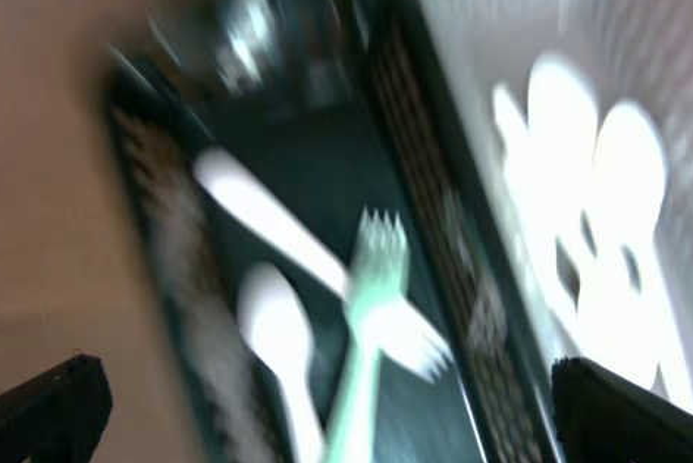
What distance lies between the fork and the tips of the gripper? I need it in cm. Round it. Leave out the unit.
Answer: 16
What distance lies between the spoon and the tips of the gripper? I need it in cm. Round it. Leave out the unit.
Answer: 15
